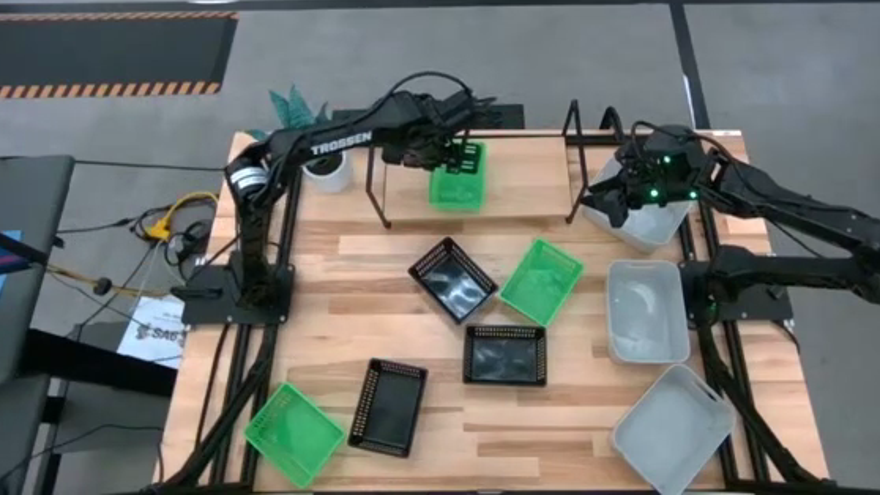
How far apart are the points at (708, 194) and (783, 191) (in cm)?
10.0
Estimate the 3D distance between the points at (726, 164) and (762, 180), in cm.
5.4
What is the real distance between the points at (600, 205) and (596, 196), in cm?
2.0
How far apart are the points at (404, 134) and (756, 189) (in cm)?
52.0
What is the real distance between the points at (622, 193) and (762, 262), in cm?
29.1
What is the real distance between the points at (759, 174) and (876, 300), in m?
0.237
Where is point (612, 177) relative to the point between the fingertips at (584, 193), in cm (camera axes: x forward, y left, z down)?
-1.2, -4.8, -2.8
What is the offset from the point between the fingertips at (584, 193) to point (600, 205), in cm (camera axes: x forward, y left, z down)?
-5.0, -1.7, 2.4
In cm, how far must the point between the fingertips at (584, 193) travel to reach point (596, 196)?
6.0
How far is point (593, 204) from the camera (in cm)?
87.2
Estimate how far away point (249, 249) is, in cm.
84.0
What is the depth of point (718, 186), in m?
0.731
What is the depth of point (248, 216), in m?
0.738
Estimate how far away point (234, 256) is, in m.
0.903
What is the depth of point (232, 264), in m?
0.919
